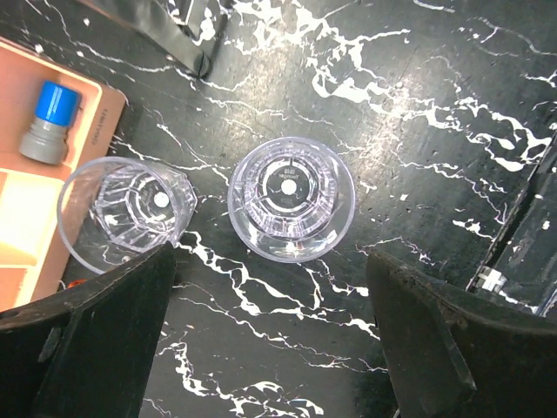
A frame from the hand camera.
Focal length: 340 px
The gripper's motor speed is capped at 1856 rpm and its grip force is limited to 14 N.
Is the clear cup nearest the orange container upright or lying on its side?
It is lying on its side.
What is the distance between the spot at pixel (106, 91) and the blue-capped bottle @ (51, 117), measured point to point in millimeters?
~54 millimetres
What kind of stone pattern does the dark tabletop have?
Marble
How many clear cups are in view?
Two cups
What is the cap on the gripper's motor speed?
The motor speed is capped at 1856 rpm.
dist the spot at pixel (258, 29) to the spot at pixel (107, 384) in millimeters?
~281 millimetres
